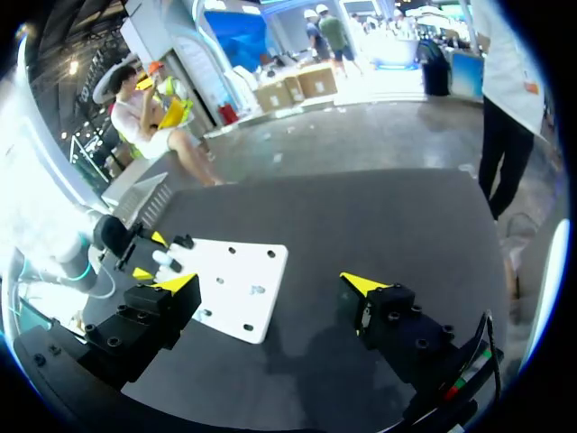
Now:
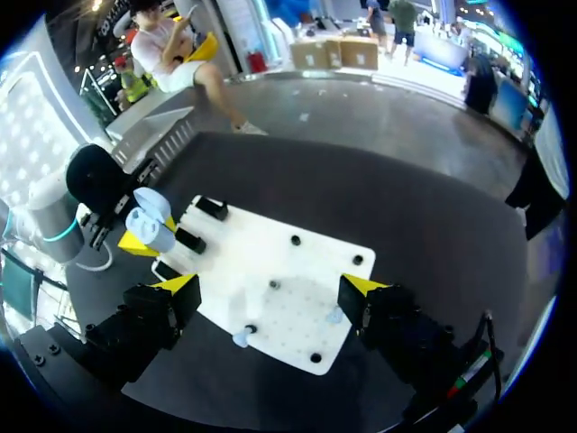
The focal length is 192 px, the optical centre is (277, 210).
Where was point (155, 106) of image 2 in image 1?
[141, 173]
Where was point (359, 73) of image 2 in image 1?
[321, 101]
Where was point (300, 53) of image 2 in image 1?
[264, 96]
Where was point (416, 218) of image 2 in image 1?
[325, 214]
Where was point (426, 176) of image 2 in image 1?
[338, 177]
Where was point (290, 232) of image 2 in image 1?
[230, 246]
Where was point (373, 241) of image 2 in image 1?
[287, 239]
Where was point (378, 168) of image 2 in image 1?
[295, 186]
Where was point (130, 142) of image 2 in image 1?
[125, 206]
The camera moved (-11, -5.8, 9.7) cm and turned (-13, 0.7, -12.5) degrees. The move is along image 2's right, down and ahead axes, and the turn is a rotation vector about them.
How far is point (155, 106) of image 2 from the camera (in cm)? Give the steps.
Same point in image 1: (141, 173)
Lens distortion: too large to triangulate
Depth ≈ 82.4 cm
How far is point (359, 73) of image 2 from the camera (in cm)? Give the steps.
Same point in image 1: (321, 101)
Lens distortion: too large to triangulate
Depth ≈ 187.8 cm
